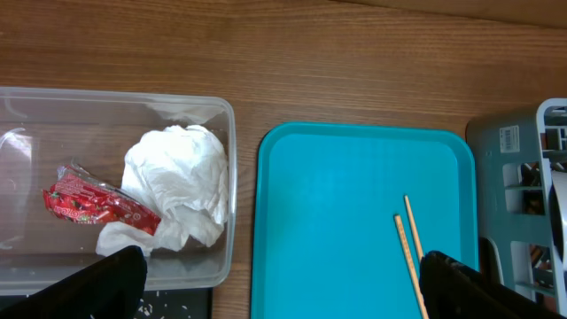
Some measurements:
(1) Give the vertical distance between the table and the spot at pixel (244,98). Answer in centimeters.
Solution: 0.0 cm
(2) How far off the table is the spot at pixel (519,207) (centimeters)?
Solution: 7.1 cm
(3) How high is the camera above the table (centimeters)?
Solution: 38.6 cm
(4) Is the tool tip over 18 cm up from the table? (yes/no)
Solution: Yes
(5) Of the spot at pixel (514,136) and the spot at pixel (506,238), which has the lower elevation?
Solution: The spot at pixel (506,238)
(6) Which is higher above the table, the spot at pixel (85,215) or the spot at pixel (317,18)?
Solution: The spot at pixel (85,215)
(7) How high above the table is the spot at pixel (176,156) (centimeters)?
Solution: 2.5 cm
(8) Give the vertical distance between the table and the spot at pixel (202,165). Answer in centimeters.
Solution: 2.2 cm
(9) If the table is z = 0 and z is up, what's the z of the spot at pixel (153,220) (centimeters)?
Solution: 2.1 cm
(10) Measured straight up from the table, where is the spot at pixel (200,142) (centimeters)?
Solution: 2.2 cm
